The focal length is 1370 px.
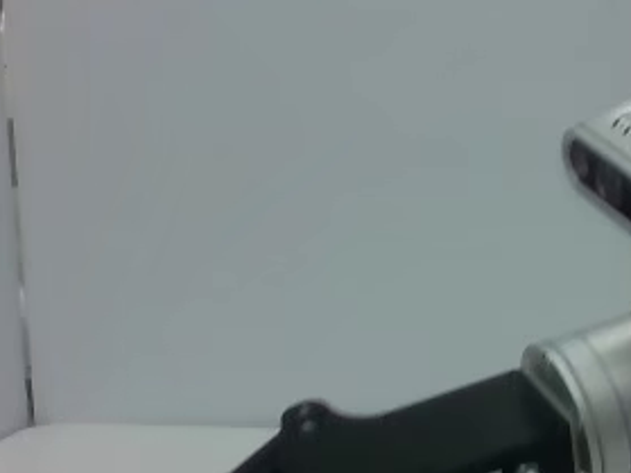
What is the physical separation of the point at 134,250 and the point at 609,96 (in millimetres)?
300

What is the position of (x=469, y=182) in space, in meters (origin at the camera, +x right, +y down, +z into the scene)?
(0.089, -0.032, 0.796)

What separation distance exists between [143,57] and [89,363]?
19.4cm

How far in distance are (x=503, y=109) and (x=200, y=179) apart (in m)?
0.19

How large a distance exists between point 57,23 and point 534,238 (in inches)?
12.38

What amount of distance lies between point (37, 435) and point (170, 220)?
155 millimetres

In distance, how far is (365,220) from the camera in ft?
2.67

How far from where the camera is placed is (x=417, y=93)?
2.613ft

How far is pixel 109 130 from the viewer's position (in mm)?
843

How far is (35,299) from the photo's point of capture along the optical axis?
86.9cm

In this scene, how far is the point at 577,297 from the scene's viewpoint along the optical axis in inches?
31.15

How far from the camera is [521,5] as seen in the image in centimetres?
77.7

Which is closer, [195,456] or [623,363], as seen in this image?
[623,363]

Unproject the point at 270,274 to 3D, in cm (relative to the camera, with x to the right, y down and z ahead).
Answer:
(-2.7, 2.3, 83.1)

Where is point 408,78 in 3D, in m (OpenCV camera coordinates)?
(0.054, -0.092, 0.796)

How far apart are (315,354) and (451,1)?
8.83 inches

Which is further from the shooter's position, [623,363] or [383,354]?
[383,354]

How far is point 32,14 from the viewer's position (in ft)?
2.77

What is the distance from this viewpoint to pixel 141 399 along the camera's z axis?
862mm

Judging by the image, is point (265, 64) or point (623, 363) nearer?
point (623, 363)

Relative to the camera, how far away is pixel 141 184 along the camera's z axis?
33.18 inches
